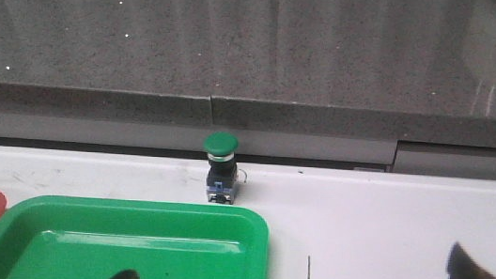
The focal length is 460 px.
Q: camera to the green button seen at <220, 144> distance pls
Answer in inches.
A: about 19.5 in
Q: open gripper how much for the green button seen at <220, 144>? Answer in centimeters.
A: about 3.4 cm
